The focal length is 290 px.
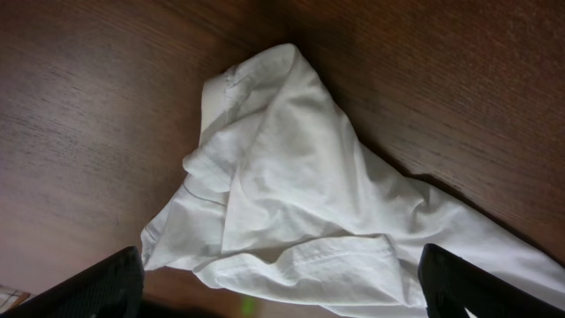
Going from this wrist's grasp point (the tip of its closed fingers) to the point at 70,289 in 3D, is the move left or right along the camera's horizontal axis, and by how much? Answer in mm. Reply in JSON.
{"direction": "left", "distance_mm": 49}

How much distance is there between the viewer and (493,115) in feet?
0.586

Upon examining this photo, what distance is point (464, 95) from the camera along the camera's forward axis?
0.174 metres

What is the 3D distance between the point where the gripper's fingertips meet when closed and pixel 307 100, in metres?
0.096

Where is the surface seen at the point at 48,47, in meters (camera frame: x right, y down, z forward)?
(-0.148, -0.071, 0.178)

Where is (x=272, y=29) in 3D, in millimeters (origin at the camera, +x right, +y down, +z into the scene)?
(-7, -74, 162)

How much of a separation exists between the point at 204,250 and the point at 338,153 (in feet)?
0.469

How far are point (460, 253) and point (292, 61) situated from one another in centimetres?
20.6

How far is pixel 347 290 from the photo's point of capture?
250 mm

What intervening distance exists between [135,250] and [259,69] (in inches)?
4.45

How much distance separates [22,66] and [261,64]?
0.162 metres

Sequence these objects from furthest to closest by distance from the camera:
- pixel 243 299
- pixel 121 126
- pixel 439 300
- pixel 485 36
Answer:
pixel 243 299 → pixel 121 126 → pixel 485 36 → pixel 439 300

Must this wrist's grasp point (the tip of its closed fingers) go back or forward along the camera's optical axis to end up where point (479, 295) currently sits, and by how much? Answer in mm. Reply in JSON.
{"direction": "back", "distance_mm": 28}

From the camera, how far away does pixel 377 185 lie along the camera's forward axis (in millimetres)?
186

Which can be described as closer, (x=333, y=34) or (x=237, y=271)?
(x=333, y=34)

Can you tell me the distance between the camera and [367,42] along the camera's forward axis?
0.162 m

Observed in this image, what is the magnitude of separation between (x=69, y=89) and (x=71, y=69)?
0.051ft

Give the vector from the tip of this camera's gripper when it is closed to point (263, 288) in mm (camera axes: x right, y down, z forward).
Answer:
(-17, 80, 159)

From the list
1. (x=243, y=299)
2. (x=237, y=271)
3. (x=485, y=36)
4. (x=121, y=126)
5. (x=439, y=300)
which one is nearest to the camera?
(x=439, y=300)

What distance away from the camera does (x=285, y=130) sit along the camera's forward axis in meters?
0.168

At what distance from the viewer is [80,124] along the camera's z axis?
0.682ft

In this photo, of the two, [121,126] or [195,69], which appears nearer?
[195,69]

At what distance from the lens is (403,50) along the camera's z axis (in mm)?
162

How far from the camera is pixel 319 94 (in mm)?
160

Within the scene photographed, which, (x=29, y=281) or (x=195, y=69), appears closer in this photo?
(x=195, y=69)

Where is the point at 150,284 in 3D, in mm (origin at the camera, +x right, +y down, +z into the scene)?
(-148, 139, 316)

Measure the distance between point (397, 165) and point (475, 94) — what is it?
0.212ft
